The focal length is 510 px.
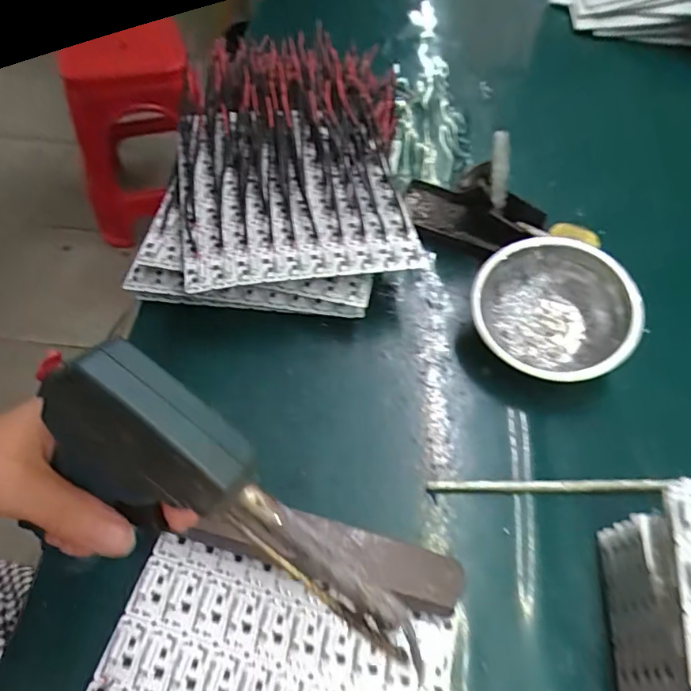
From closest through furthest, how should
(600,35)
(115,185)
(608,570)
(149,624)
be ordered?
(149,624)
(608,570)
(600,35)
(115,185)

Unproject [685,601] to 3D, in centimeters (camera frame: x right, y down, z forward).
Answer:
(17.8, 13.4, 26.5)

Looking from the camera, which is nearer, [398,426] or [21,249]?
[398,426]

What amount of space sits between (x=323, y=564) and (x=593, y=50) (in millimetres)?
898

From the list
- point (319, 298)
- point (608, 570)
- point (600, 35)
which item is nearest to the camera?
point (608, 570)

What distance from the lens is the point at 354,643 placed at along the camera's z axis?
0.305 meters

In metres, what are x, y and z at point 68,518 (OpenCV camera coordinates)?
(-0.117, 0.073, 0.215)

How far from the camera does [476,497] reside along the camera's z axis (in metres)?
0.361

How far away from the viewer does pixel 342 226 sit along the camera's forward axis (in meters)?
0.434

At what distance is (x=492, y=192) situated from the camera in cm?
47.1

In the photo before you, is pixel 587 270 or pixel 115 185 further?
pixel 115 185

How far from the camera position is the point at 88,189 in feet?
4.185

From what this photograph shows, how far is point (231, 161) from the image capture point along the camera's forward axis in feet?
1.570

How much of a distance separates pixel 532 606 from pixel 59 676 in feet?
0.942

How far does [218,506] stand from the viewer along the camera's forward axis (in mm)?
194

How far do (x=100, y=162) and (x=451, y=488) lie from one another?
1.220m

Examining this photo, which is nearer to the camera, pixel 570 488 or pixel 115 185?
pixel 570 488

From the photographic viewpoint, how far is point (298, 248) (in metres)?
0.416

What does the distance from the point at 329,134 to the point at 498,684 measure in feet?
1.561

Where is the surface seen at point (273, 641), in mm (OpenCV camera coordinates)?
(-43, 178, 304)

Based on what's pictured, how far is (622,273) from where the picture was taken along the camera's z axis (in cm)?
41.0

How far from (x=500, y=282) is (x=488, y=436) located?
14.0 cm

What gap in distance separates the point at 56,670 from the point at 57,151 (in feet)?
4.414
